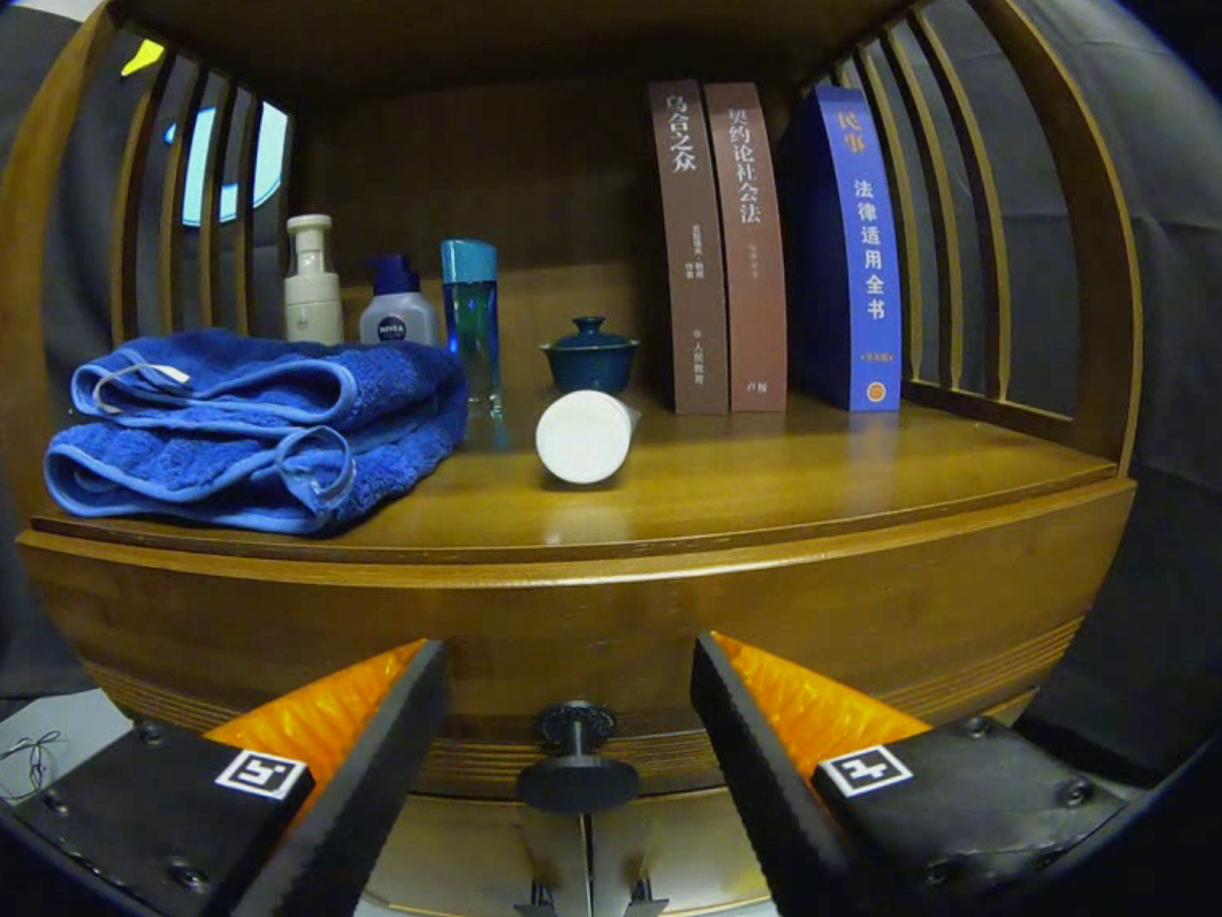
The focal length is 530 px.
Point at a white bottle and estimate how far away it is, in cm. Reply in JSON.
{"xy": [311, 283], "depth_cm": 34.6}
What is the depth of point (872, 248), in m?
0.280
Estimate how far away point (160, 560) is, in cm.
13.9
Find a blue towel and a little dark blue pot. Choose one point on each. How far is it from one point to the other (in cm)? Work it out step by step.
Blue towel: pixel (261, 434), depth ≈ 16.6 cm
Little dark blue pot: pixel (592, 356), depth ≈ 36.5 cm
Difference across the image ≈ 14.1 cm
Depth difference = 36.5 - 16.6 = 19.9 cm
Distance = sqrt(difference across the image^2 + depth difference^2) = sqrt(14.1^2 + 19.9^2) = 24.4 cm
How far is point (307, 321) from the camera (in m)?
0.347
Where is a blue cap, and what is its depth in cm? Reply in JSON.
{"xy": [469, 256], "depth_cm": 34.3}
